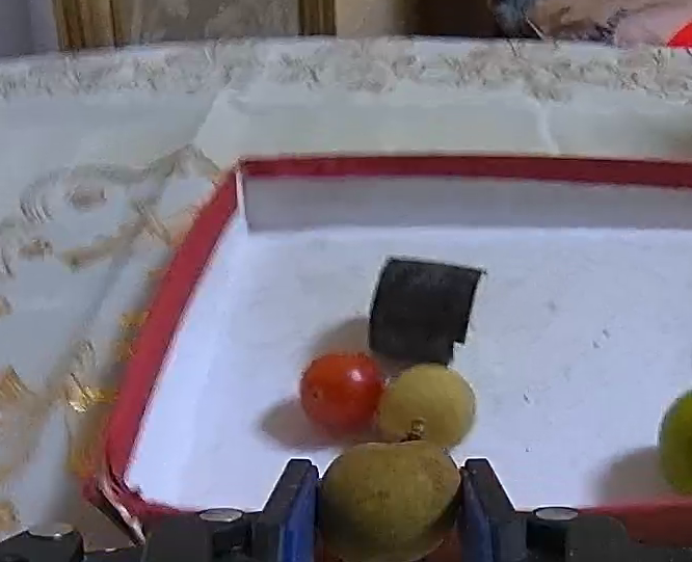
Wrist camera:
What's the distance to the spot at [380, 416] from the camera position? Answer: About 8.9 inches.
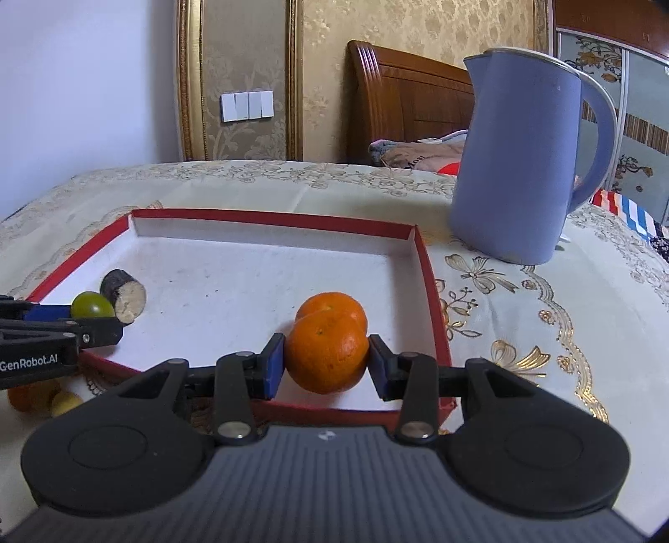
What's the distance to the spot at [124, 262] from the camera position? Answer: About 10.9 inches.
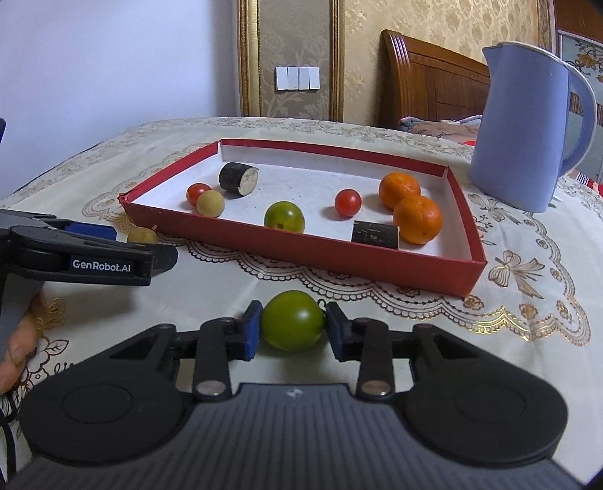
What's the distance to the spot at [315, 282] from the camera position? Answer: About 7.7 inches.
